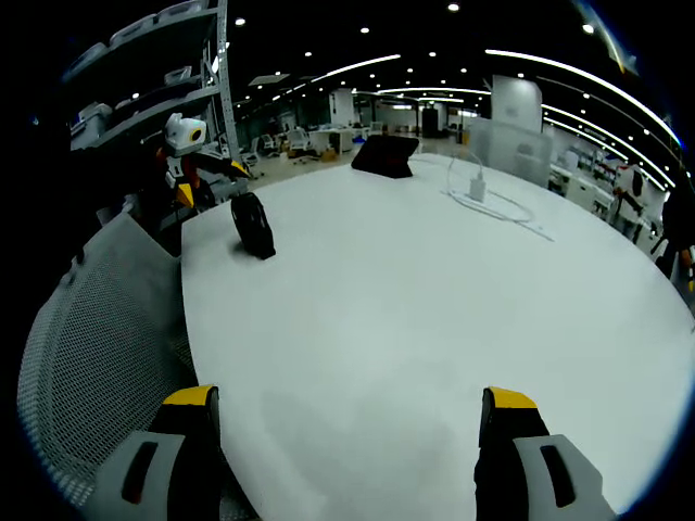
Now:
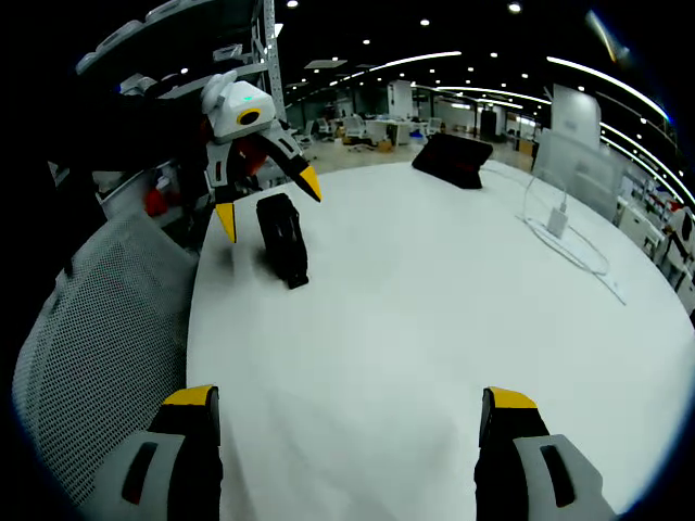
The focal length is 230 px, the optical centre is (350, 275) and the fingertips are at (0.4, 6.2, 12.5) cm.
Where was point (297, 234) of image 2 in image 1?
[264, 221]
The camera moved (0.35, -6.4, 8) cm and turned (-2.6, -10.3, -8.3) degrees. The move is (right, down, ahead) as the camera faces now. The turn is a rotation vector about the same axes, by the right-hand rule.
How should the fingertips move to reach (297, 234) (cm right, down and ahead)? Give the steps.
Match in image 1: (264, 221)
Lens distortion: too large to triangulate
Estimated depth ≈ 24.8 cm
Right of the camera ≈ -5.9 cm
Down from the camera ≈ -4.5 cm
Offset = (right, down, depth) - fingertips = (-5.9, -4.5, 24.8) - (0.4, 6.2, 12.5) = (-6.3, -10.7, 12.3) cm
Would the fingertips close on that exact spot? no
